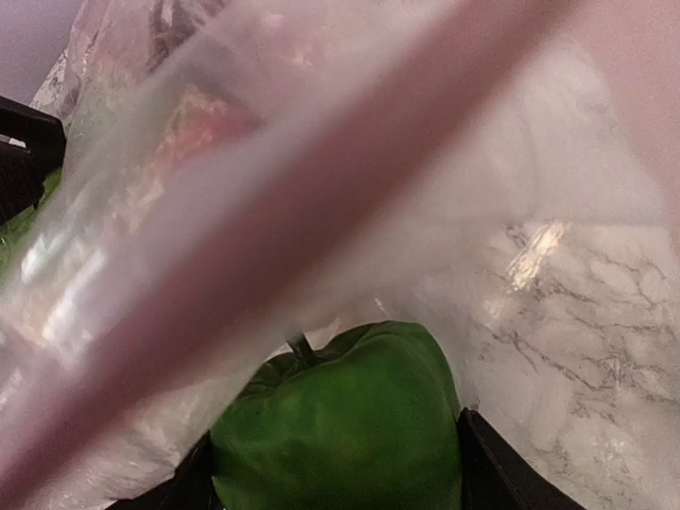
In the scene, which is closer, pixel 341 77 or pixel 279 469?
pixel 279 469

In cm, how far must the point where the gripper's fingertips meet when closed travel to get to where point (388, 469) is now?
2.7

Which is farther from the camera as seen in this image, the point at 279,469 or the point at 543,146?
the point at 543,146

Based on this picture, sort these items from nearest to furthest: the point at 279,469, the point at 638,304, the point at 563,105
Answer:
the point at 279,469
the point at 638,304
the point at 563,105

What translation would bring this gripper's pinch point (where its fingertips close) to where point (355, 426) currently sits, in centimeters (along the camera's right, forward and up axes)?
(0.3, -2.3, 1.4)

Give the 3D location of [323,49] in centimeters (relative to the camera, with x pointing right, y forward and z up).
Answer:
(-0.5, 17.7, 10.9)

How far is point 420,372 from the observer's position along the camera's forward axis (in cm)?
8.3

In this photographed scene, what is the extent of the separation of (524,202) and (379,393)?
0.330 feet

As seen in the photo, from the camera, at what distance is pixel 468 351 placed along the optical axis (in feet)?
0.427

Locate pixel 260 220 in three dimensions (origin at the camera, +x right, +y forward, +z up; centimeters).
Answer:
(-3.3, 16.6, 1.5)

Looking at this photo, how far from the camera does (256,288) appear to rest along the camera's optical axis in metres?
0.162

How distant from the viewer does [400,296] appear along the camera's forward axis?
0.467ft

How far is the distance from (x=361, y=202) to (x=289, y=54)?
10.0cm

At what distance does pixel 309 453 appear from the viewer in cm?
7.0

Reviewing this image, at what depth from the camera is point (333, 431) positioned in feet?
0.232

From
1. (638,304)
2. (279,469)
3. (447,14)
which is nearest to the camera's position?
(279,469)

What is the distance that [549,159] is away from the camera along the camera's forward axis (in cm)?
13.0

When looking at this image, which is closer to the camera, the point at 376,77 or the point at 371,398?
the point at 371,398

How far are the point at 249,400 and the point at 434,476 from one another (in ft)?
0.155

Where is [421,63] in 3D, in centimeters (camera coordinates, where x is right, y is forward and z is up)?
(4.3, 15.7, 9.1)

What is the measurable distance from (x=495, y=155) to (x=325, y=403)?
0.391 feet

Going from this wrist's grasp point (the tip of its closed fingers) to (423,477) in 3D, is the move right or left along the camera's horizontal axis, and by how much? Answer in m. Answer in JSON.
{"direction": "right", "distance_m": 0.018}

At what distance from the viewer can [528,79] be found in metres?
0.138

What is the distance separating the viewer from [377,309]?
14.4cm

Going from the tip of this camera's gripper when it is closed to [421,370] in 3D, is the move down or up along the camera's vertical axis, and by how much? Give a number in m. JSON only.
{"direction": "up", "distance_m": 0.023}

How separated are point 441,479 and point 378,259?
91 millimetres

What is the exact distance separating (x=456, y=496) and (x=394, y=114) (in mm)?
149
